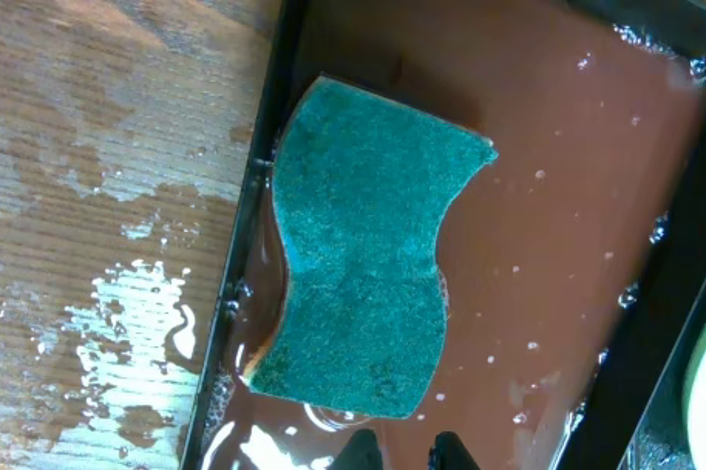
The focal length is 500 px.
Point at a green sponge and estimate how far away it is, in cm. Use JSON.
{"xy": [376, 163], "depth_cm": 17.1}
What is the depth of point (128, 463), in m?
0.214
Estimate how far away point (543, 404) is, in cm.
24.9
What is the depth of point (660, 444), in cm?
28.3
